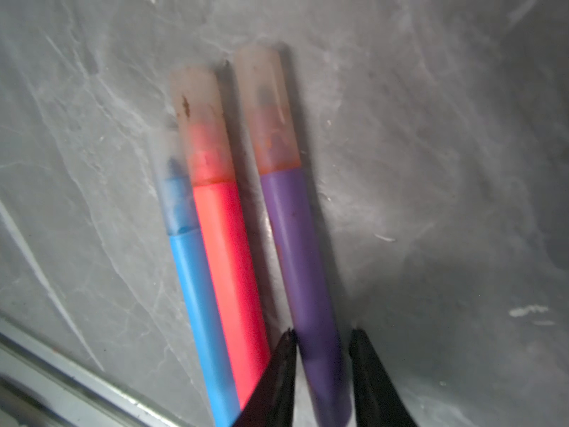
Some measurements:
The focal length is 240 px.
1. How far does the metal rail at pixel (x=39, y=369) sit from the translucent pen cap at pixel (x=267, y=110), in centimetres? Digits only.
19.3
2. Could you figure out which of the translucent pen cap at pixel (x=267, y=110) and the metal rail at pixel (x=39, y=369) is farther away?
metal rail
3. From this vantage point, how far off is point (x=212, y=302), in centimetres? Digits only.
9.8
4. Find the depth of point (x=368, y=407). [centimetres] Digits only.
6.4
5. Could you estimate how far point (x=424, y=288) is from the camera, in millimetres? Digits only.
81
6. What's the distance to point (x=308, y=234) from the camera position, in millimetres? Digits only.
83
